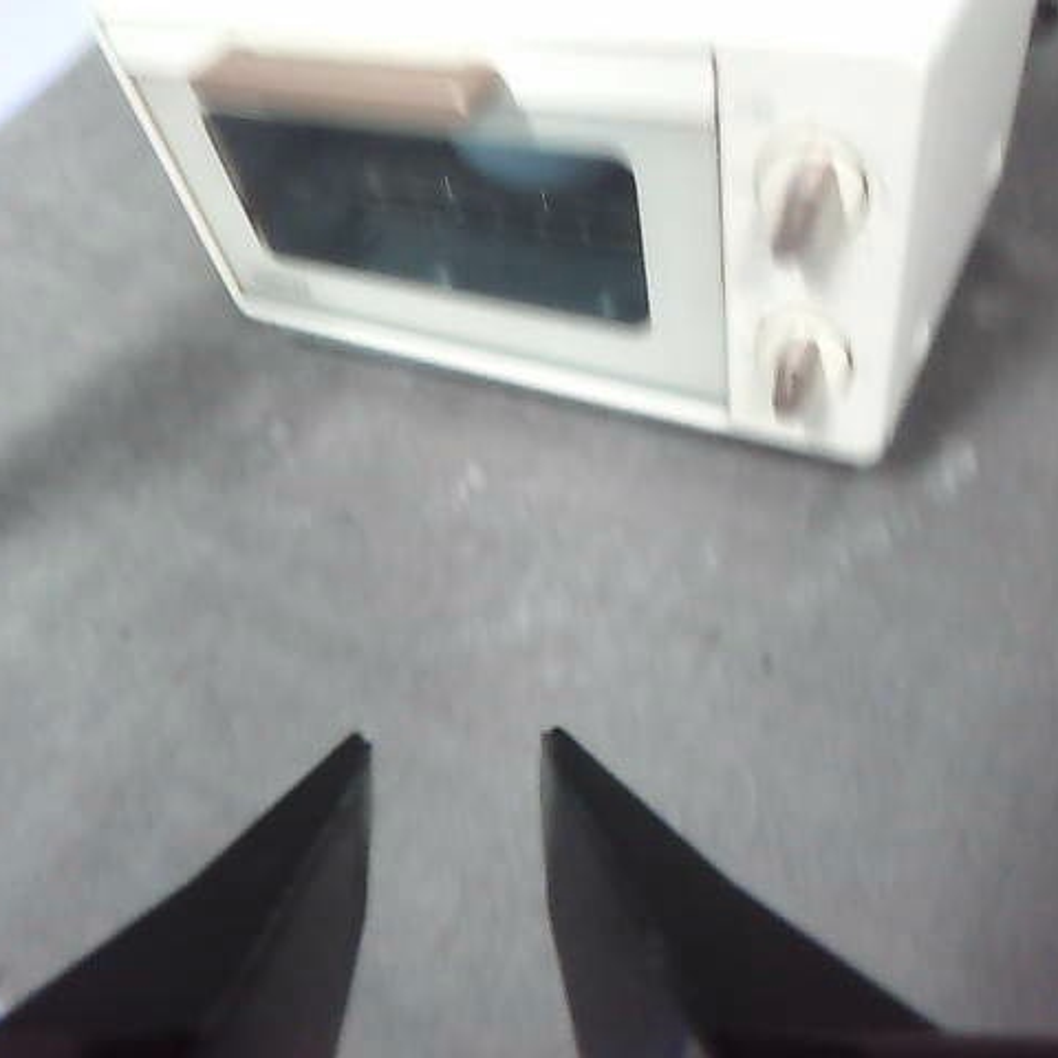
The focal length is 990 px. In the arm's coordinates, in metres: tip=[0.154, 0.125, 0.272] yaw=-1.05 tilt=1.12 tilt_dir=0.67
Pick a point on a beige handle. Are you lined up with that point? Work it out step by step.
Beige handle: pixel (294, 87)
Going straight down, the gripper lands: below the picture
Gap right in the picture ≈ -0.079 m
Gap up in the picture ≈ 0.317 m
Picture right, in the arm's axes = (cos(yaw), sin(yaw)) = (cos(-1.05), sin(-1.05)) = (0.498, -0.867)
Picture up, in the arm's axes = (-sin(yaw), cos(yaw)) = (0.867, 0.498)
Move = gap right * picture right + gap up * picture up = -0.079 * (0.498, -0.867) + 0.317 * (0.867, 0.498) = (0.235, 0.226) m
Goal = tip + move = (0.154, 0.125) + (0.235, 0.226) = (0.389, 0.351) m
Length of the move = sqrt(0.235^2 + 0.226^2) = 0.326 m
Lined up (within 0.02 m)? 0.326 >= 0.02, so no
